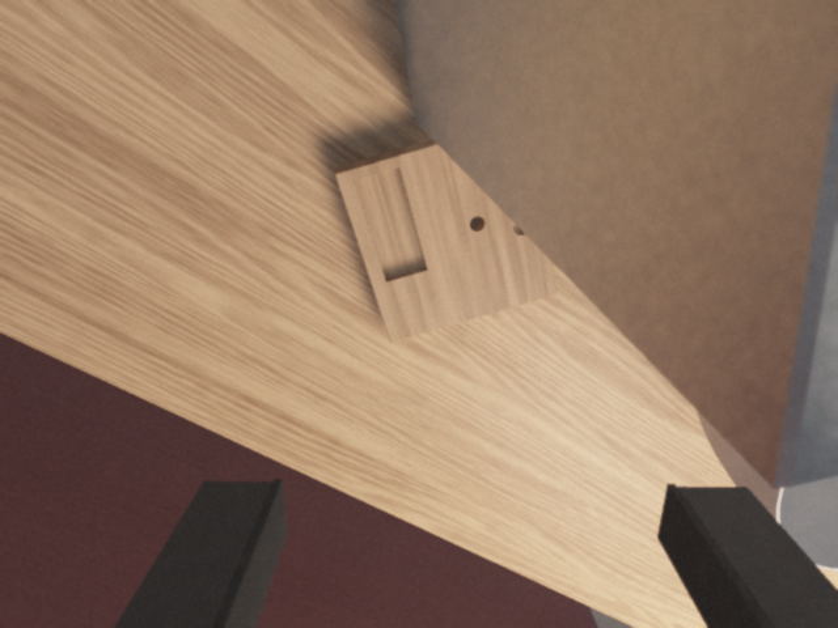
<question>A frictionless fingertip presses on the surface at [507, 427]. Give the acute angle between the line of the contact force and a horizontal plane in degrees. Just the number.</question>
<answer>90</answer>
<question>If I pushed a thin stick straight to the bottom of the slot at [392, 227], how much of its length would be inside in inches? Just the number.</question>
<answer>0.2</answer>
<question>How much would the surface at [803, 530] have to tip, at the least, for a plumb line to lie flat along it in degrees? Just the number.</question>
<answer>2</answer>
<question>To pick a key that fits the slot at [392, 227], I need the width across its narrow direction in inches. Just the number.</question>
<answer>0.9</answer>
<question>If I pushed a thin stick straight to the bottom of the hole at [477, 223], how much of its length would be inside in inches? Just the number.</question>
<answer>0.3</answer>
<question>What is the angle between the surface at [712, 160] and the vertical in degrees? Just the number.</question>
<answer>0</answer>
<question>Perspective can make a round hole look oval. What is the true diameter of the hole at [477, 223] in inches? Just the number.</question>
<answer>0.3</answer>
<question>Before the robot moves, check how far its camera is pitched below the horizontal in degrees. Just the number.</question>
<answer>63</answer>
